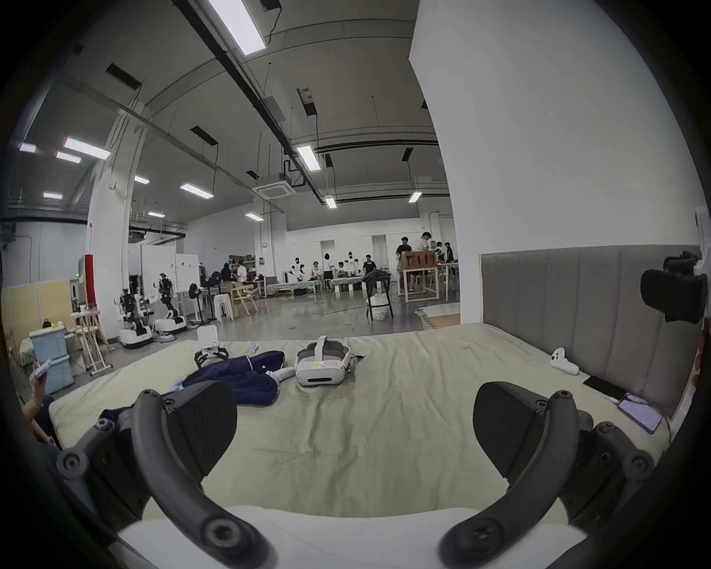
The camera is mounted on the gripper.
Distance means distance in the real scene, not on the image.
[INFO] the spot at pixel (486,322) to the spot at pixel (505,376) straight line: 23.1 inches.
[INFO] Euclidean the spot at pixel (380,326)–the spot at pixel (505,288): 90.1 inches.
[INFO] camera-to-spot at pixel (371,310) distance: 130.1 inches.
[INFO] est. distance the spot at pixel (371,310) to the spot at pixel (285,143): 150.7 inches.
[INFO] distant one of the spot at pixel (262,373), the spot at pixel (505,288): The spot at pixel (505,288).
